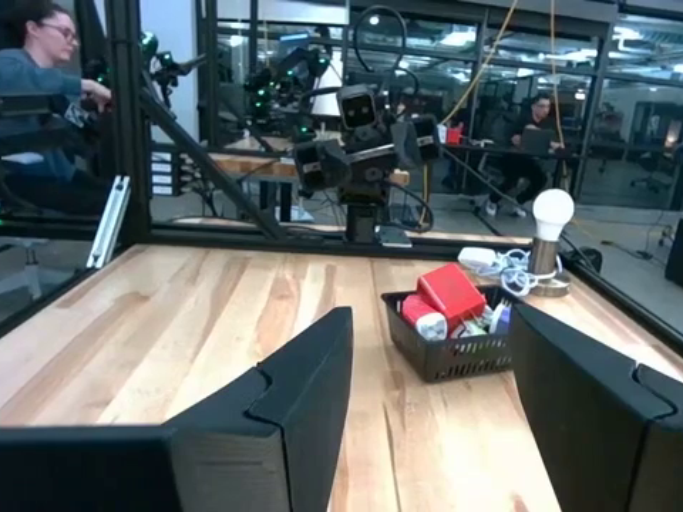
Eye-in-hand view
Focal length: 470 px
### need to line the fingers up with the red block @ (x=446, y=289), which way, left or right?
Right.

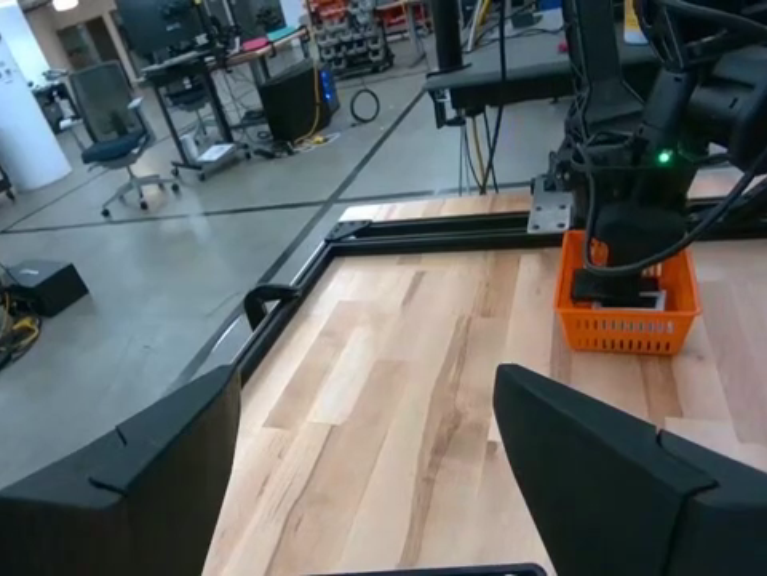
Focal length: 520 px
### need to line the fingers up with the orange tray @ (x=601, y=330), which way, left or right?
Right.

